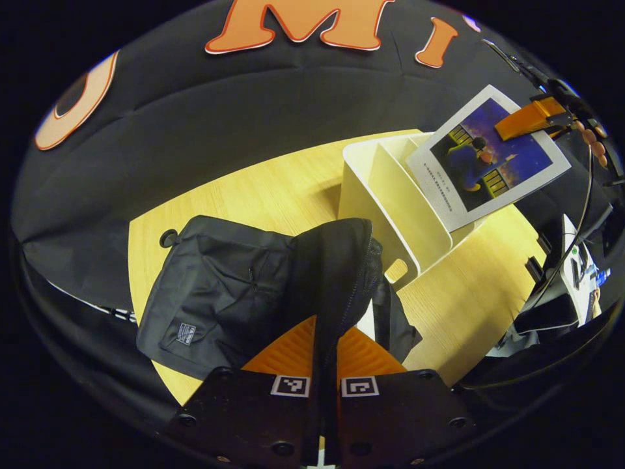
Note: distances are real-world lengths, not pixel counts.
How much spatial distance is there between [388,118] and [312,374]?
72.8cm

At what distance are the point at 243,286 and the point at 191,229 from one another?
157 mm

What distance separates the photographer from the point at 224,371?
0.063m

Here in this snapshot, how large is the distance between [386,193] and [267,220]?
265 millimetres

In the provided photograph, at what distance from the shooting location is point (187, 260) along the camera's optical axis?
0.998 feet

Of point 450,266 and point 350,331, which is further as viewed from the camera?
point 450,266

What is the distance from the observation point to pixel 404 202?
34.7 centimetres

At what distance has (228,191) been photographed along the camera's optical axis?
516 mm

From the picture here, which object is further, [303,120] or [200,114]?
[303,120]

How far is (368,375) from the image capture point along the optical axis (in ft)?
0.226

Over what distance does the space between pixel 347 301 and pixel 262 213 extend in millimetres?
393

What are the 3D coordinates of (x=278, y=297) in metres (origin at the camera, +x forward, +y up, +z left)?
(0.314, -0.113, 0.054)

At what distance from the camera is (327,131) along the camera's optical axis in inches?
21.02

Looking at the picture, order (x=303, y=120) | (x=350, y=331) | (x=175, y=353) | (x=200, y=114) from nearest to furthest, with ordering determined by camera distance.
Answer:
(x=350, y=331)
(x=175, y=353)
(x=200, y=114)
(x=303, y=120)

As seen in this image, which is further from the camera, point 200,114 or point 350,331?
point 200,114

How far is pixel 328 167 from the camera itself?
1.808ft

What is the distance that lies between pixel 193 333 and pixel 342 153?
61.8 cm

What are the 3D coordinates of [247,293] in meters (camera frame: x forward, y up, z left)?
(0.306, -0.105, 0.103)

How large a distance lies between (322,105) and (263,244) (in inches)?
15.96

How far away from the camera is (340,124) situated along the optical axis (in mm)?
521

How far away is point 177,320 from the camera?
24.7 cm

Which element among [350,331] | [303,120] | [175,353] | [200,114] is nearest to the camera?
[350,331]

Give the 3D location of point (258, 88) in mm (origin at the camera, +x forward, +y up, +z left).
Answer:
(312, 336, 113)
